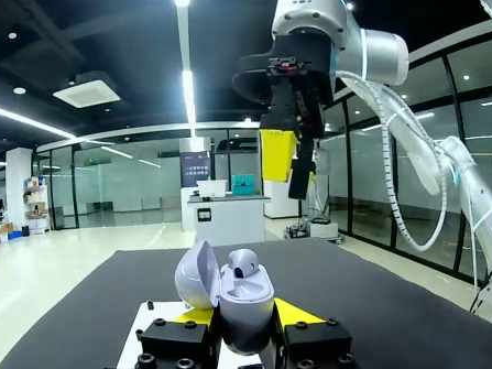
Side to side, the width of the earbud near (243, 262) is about 1.5 centimeters.
